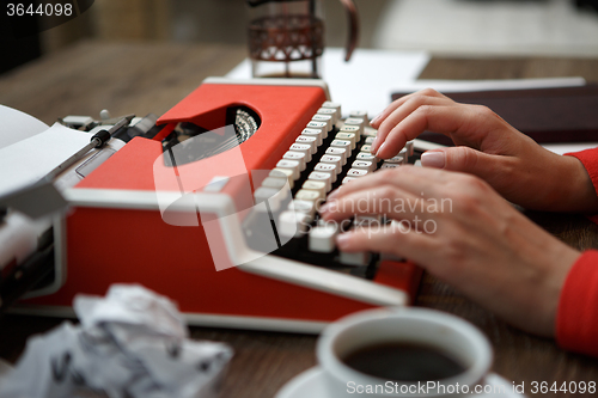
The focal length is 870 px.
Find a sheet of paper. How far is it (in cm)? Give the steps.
Pixel: (360, 77)
Endpoints: (229, 77), (422, 69)
Size in pixels = √((422 − 229)² + (77 − 69)²) = 193 px
True size ≈ 22.0 cm
Distance = focal length × true size ÷ size in pixels = 870 × 22.0 ÷ 193 = 99.2 cm
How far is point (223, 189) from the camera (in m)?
0.475
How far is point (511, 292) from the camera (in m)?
0.450
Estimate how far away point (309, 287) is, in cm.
45.9
